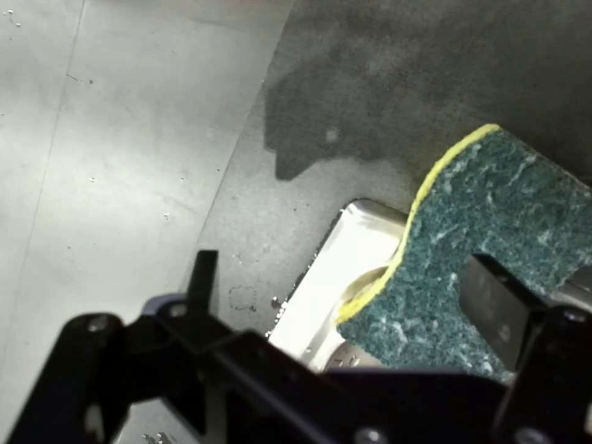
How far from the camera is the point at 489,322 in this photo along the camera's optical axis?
0.487 ft

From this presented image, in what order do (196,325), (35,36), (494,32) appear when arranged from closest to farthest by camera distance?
(196,325), (494,32), (35,36)

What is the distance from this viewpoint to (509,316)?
138 mm

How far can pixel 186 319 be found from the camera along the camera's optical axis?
109 mm

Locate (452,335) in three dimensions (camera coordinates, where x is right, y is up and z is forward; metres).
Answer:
(0.067, -0.049, 0.200)

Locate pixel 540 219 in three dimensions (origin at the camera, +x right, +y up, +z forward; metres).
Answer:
(0.094, 0.001, 0.184)

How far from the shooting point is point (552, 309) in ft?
0.41

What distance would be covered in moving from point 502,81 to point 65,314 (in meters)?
0.28

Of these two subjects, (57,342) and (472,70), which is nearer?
(57,342)

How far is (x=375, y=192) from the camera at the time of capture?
0.740ft

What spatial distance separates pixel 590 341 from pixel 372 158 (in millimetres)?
129

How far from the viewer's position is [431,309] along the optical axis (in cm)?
19.8

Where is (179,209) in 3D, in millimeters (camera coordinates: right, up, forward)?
(-64, 7, 242)

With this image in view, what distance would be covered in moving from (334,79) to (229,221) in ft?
0.29

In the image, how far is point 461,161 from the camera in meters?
0.18

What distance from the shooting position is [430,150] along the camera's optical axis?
0.21 metres

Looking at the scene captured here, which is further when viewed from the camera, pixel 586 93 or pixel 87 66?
pixel 87 66

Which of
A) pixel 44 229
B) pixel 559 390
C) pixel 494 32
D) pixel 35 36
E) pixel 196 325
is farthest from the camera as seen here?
pixel 44 229

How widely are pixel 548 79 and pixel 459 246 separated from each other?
0.08m

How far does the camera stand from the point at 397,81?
20.8cm

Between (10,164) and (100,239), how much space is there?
6.7 cm

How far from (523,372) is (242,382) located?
54 mm

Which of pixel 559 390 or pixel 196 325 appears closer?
pixel 559 390
